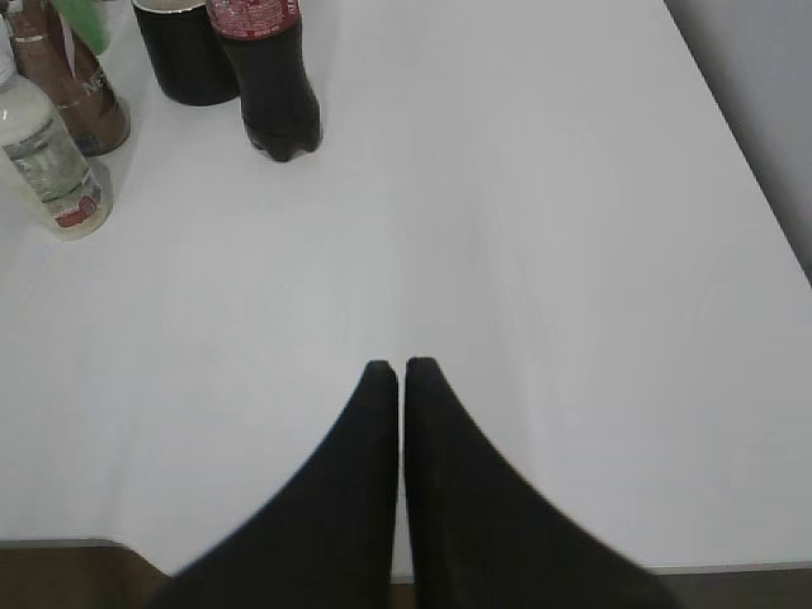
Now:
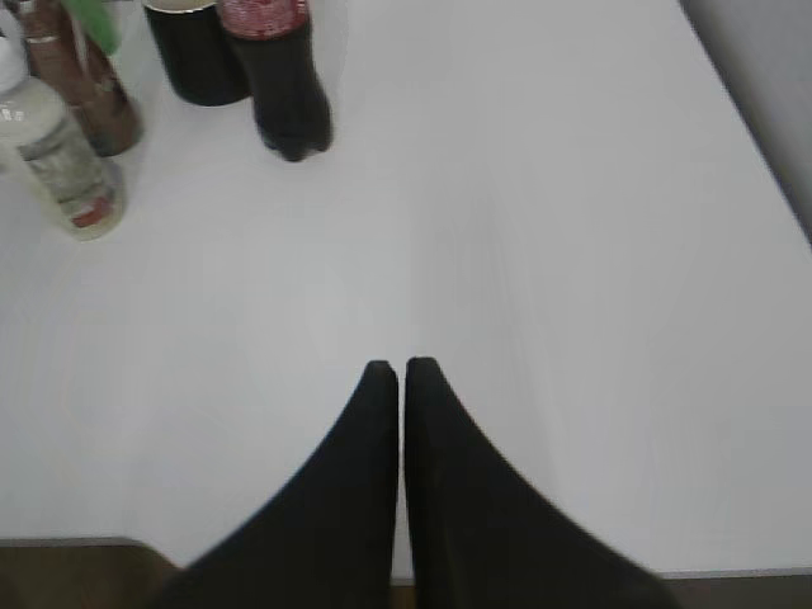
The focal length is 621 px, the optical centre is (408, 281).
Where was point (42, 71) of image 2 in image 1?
[29, 71]
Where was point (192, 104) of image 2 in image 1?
[180, 104]
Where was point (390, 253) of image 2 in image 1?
[378, 254]
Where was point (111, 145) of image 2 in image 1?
[97, 144]
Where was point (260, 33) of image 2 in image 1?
[250, 34]
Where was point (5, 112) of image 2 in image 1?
out of view
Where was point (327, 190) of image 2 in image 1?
[316, 191]
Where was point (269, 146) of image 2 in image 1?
[258, 146]
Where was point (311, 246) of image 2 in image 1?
[299, 247]
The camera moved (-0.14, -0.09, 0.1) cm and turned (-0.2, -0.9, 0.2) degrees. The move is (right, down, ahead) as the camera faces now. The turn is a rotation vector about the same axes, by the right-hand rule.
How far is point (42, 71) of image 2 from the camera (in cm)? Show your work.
In image 1: (29, 71)
Lens distortion: small
Corrected for the turn = (29, 71) rotated by (0.2, 0.9, -0.2) degrees = (41, 72)
Parallax in x = 41 - 42 = -1 px, too small to triangulate
Depth ≈ 43.8 cm
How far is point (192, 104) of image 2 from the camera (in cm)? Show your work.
In image 1: (180, 104)
Lens distortion: small
Corrected for the turn = (180, 104) rotated by (0.2, 0.9, -0.2) degrees = (190, 103)
Parallax in x = 190 - 192 = -2 px, too small to triangulate
Depth ≈ 54.5 cm
